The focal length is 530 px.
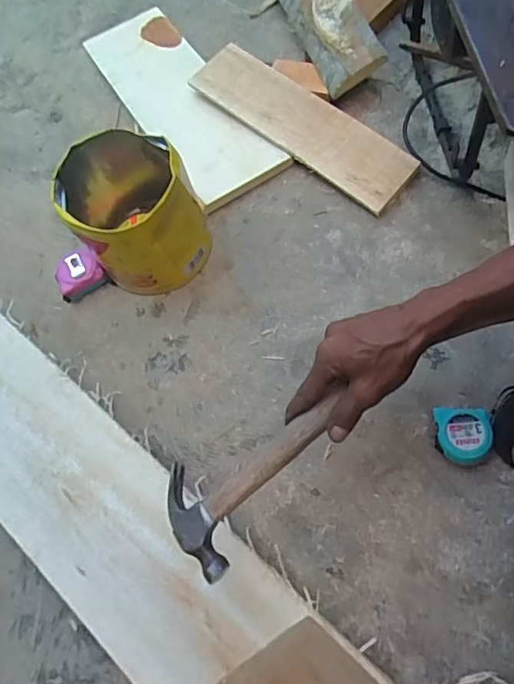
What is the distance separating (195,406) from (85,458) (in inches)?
5.10

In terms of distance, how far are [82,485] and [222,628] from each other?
21.0 centimetres

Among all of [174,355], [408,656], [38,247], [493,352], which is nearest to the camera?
[408,656]

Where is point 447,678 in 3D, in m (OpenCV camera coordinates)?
(0.178, 0.305, 0.511)

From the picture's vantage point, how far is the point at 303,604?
538 mm

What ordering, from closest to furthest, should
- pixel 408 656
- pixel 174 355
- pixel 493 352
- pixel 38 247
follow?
pixel 408 656, pixel 493 352, pixel 174 355, pixel 38 247

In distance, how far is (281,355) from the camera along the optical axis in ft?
2.15

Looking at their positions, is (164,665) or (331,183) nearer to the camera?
(164,665)

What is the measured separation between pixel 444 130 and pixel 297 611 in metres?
0.63

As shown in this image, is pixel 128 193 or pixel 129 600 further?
pixel 128 193

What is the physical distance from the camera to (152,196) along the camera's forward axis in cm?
74.4

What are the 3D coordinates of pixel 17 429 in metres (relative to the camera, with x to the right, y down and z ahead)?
(-0.272, 0.096, 0.664)

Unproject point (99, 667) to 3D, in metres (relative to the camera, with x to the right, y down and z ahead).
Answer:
(-0.148, 0.311, 0.580)

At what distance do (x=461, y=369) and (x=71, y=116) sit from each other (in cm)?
71.5

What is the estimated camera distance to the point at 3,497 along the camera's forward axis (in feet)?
2.10

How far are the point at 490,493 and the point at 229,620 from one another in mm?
288

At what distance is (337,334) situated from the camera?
1.509ft

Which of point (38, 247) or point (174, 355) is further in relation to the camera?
point (38, 247)

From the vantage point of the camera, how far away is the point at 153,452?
0.64 metres

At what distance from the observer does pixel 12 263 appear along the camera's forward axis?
2.556 feet

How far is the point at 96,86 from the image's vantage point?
0.86 metres

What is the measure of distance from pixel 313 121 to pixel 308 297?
0.881 feet

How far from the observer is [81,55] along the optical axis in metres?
0.89
